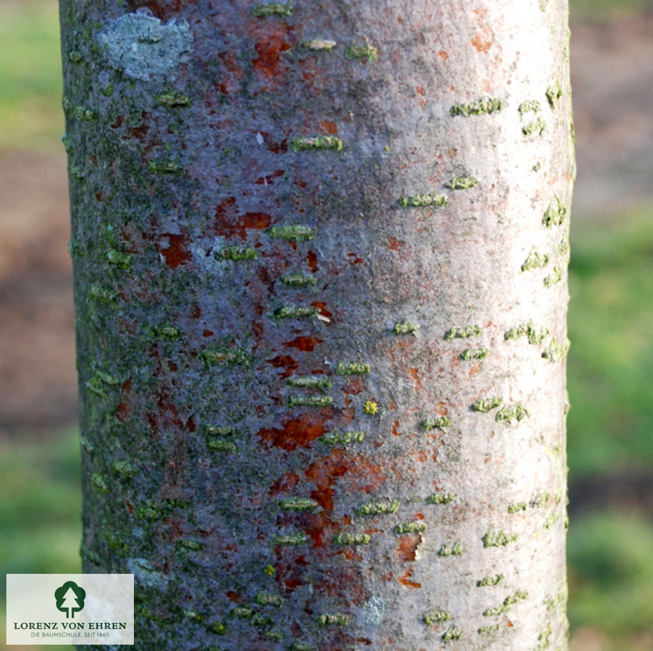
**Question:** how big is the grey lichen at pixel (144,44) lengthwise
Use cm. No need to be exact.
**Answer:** 3cm.

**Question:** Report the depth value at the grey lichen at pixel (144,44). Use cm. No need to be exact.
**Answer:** 39cm.

